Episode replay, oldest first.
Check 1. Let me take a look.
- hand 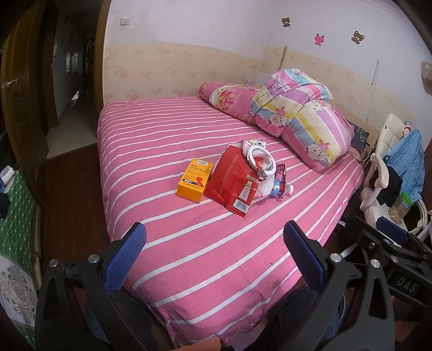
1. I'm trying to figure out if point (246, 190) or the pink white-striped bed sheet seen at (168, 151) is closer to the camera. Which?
Point (246, 190)
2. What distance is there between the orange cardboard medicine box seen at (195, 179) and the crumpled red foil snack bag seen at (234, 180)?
11.0cm
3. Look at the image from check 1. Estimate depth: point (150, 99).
118.5cm
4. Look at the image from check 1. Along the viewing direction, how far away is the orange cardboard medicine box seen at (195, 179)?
47.1cm
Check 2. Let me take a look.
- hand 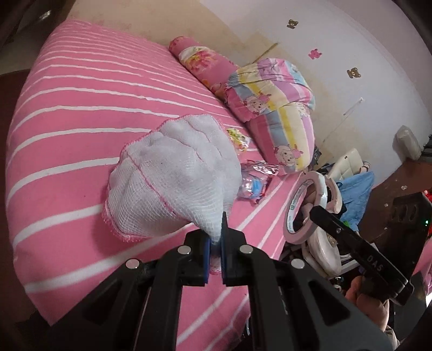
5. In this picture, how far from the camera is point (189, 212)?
9.4cm
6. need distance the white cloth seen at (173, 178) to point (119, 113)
27.5cm
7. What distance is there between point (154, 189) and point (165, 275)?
5.6cm
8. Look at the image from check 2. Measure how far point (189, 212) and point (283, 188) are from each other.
66.9cm
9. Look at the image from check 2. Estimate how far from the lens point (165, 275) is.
5.7cm
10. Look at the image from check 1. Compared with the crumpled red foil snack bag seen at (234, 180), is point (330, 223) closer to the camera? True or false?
False
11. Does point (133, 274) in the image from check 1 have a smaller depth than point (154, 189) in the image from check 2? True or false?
False
